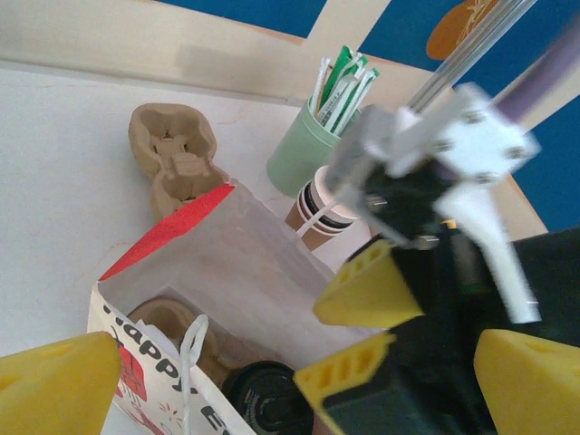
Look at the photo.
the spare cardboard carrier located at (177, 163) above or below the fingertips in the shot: Above.
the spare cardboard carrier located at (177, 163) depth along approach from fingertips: 37.0 cm.
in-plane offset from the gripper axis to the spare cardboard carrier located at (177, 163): Left by 15.0 cm, down by 6.4 cm.
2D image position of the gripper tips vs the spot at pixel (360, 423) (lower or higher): Higher.
